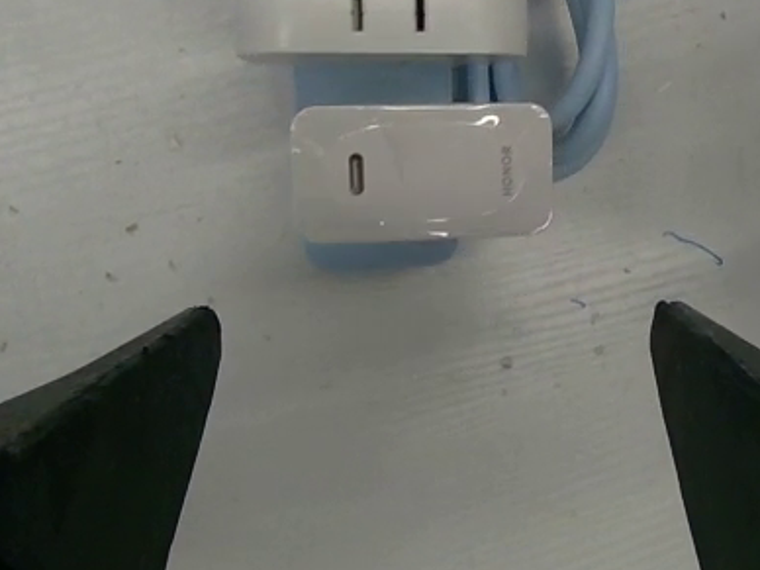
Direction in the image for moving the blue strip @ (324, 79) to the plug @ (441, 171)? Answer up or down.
down
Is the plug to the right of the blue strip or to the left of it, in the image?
right
